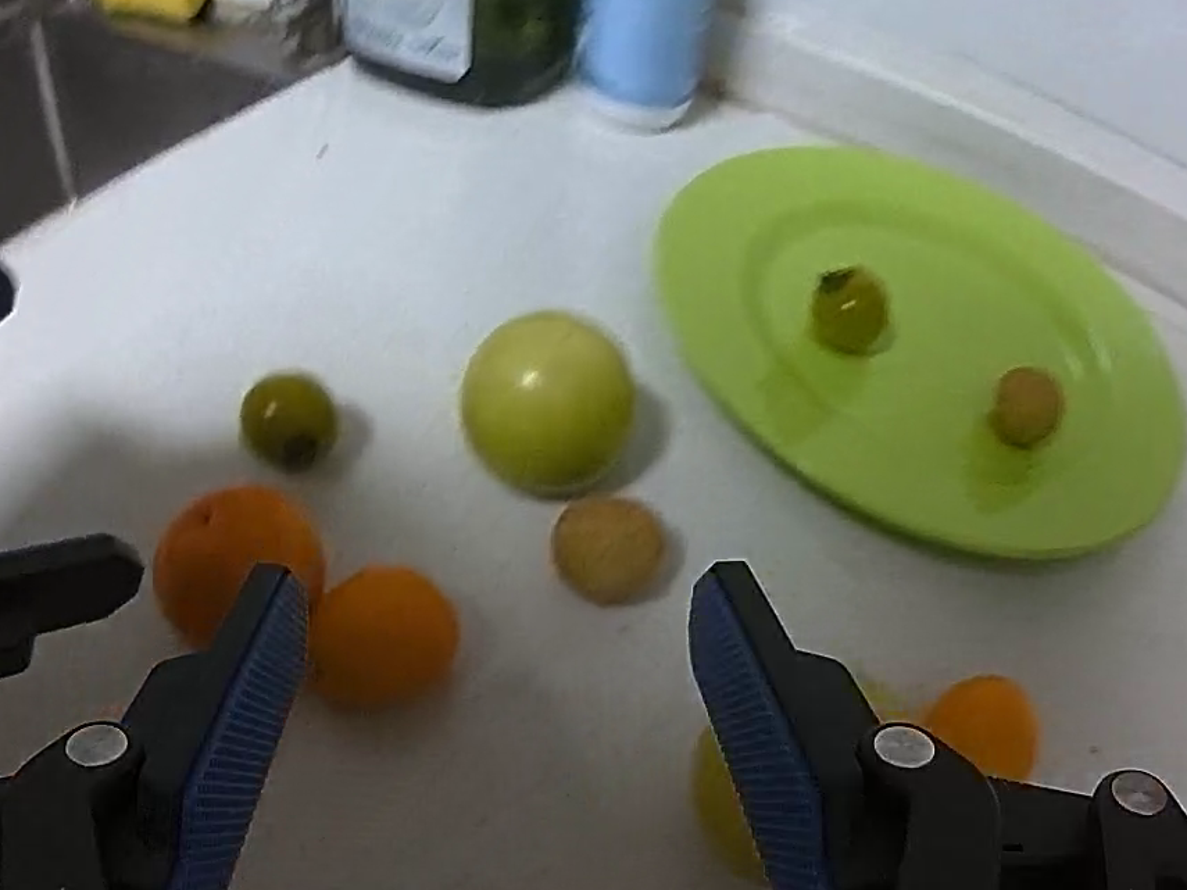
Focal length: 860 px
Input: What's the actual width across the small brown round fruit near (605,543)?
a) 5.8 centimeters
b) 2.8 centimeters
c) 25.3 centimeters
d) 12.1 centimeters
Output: b
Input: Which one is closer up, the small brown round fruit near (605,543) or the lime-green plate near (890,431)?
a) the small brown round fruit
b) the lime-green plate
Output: a
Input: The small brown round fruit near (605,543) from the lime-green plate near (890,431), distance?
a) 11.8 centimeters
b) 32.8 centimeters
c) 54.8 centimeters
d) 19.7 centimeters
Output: a
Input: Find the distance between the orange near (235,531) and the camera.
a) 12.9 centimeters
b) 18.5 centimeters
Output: b
